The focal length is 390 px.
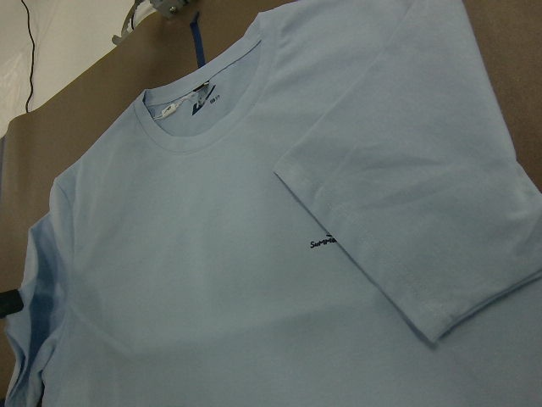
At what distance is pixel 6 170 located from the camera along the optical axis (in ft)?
1.948

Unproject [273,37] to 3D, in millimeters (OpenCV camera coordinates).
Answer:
(2, -160, 382)

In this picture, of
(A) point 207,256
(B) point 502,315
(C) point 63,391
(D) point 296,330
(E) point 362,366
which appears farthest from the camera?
(C) point 63,391

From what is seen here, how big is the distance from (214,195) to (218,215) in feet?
0.070

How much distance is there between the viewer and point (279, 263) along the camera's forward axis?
12.39 inches

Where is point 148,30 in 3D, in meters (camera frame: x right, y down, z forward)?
(-0.155, -0.217, 0.493)

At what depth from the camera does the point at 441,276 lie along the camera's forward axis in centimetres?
25.1

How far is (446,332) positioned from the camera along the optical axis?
243 mm

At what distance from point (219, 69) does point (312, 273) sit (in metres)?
0.237

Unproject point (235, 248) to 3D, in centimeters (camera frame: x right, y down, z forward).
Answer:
(-3.2, 4.1, 34.1)

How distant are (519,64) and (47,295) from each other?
0.513 metres

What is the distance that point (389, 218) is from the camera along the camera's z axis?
0.277 m

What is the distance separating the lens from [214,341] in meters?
0.326

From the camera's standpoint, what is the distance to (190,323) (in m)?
0.344

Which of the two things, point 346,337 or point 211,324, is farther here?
point 211,324

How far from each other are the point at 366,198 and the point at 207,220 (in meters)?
0.151

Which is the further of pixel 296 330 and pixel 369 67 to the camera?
pixel 369 67

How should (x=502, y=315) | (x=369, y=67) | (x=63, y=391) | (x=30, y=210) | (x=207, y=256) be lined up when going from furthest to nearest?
(x=30, y=210), (x=63, y=391), (x=207, y=256), (x=369, y=67), (x=502, y=315)

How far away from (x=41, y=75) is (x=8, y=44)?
249 mm

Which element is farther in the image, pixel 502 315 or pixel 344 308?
pixel 344 308

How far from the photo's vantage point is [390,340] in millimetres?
258

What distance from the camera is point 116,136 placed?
472 millimetres

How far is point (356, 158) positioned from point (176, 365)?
0.233 metres
